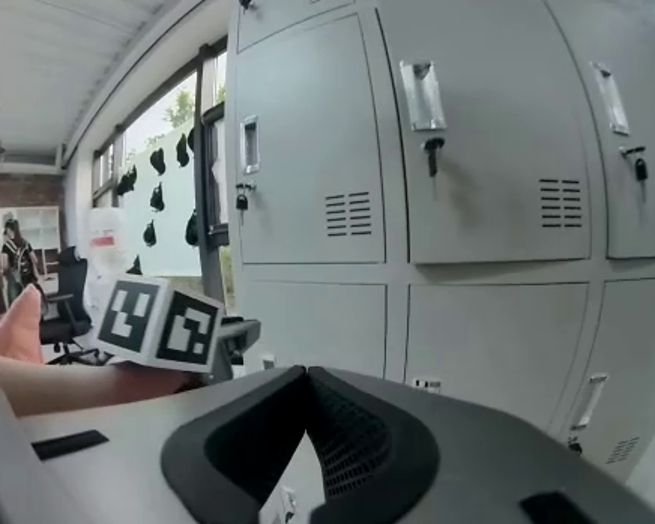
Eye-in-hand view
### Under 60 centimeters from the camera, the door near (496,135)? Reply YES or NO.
YES

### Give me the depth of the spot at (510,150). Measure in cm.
22.8 centimeters

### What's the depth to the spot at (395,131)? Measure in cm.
28.1 centimeters

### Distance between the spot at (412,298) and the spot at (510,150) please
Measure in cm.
23.1 centimeters

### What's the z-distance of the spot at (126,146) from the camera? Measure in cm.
188.0 centimeters

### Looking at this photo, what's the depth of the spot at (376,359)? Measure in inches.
13.1 inches

